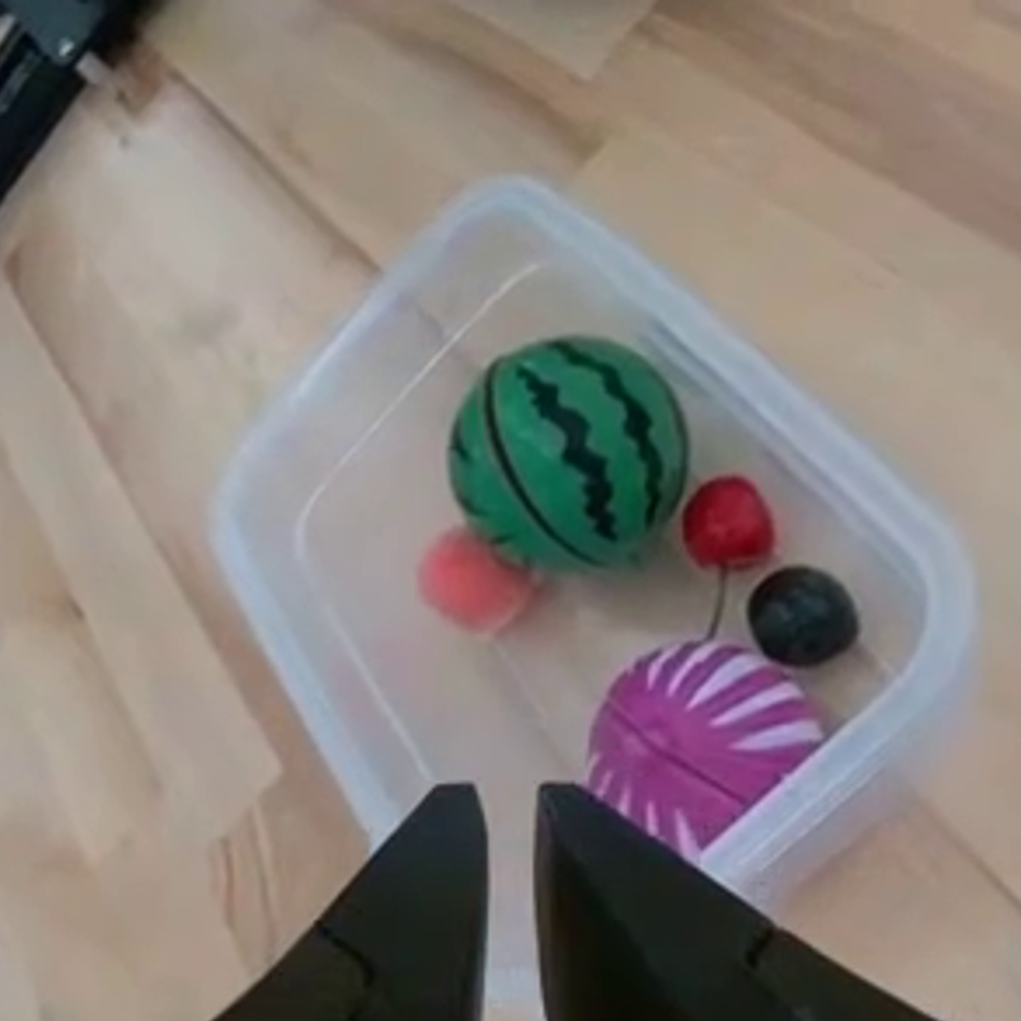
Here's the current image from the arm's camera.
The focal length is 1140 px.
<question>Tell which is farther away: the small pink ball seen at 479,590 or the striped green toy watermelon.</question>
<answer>The small pink ball is further.</answer>
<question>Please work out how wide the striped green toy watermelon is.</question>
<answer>58 mm, roughly.</answer>
